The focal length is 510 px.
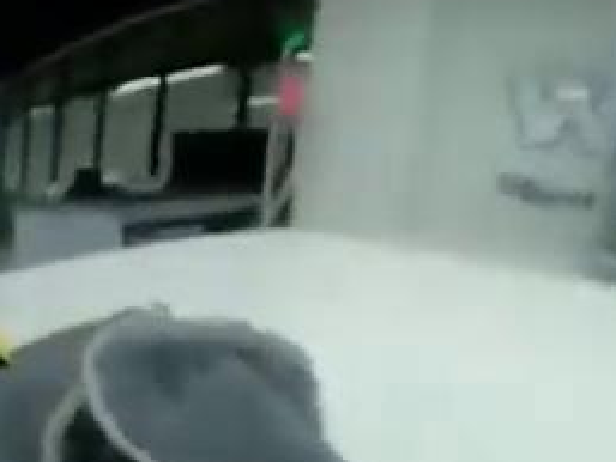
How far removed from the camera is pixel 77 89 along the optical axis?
15.779 feet

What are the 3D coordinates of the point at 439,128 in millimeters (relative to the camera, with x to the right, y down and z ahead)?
(656, -556, 2571)

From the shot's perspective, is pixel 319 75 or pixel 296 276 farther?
pixel 319 75

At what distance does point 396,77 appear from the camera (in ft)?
8.254

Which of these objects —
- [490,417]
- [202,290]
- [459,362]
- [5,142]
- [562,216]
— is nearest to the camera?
[490,417]

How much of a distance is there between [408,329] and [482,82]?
2325mm

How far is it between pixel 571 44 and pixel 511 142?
62.8 cm

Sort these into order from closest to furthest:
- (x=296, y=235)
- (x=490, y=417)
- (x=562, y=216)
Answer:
(x=490, y=417) < (x=296, y=235) < (x=562, y=216)

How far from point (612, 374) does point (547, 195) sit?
2213mm

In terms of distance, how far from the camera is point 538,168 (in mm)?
2356

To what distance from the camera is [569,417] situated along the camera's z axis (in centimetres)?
27.5

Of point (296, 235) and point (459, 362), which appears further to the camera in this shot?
point (296, 235)

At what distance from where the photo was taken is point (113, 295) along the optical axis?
1.757 ft

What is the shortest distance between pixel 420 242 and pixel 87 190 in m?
1.804

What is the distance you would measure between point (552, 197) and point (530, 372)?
223.9 cm

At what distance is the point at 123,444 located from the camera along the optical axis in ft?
0.550

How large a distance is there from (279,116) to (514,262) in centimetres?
147.3

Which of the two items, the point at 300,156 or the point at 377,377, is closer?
the point at 377,377

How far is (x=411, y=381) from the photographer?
327 millimetres

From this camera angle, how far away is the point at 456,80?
8.251ft

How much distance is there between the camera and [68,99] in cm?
489.8

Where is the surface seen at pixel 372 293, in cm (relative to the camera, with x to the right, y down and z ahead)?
(7.4, 7.2, 57.9)

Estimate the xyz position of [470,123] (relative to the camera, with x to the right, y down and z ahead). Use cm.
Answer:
(80.1, -58.3, 250.2)
